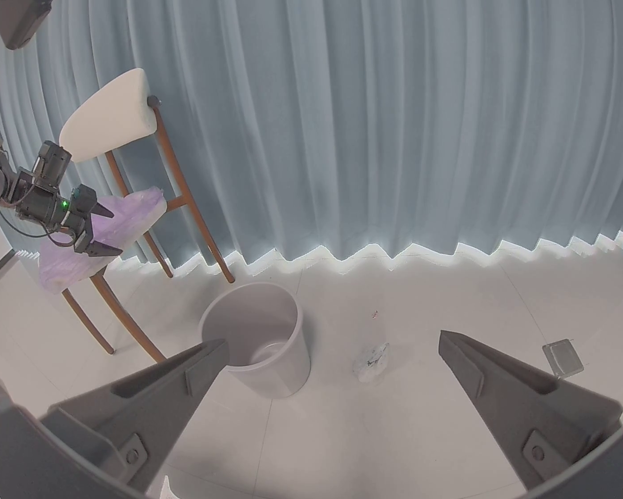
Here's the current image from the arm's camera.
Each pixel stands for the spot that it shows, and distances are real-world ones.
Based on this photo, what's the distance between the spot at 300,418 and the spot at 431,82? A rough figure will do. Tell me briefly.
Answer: They're about 93cm apart.
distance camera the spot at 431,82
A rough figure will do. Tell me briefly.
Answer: It's 49cm away.
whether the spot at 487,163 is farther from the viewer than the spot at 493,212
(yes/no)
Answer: no
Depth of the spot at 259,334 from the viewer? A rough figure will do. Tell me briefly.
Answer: 64cm, roughly.
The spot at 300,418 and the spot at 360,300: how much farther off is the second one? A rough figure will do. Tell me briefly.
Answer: 26cm farther.
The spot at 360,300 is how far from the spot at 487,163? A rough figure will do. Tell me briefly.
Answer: 62cm
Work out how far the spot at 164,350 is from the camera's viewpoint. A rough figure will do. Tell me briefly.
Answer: 64cm or so.
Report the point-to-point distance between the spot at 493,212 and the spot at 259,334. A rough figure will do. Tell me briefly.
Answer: It's about 90cm.
